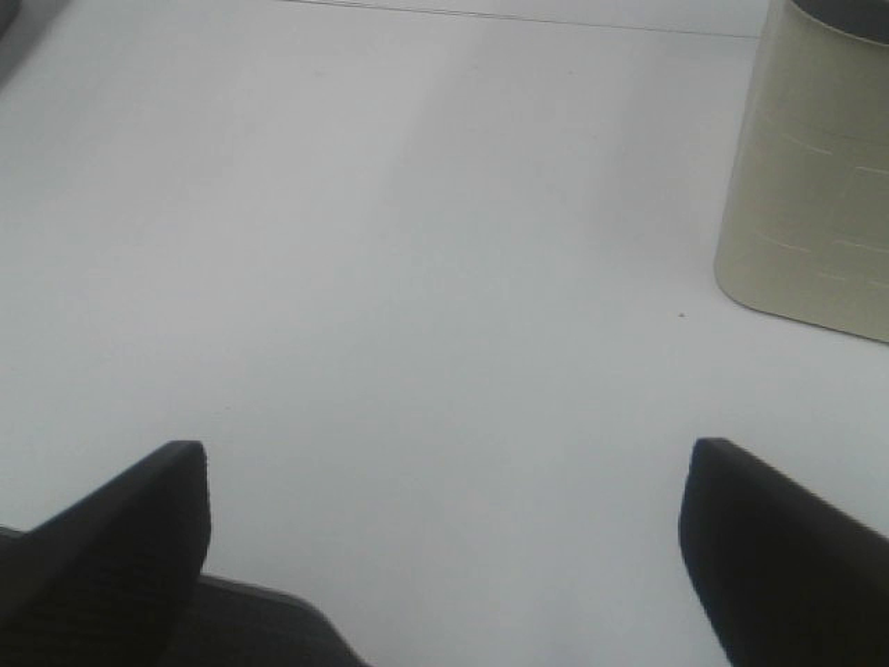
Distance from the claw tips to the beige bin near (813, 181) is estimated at 13 inches.
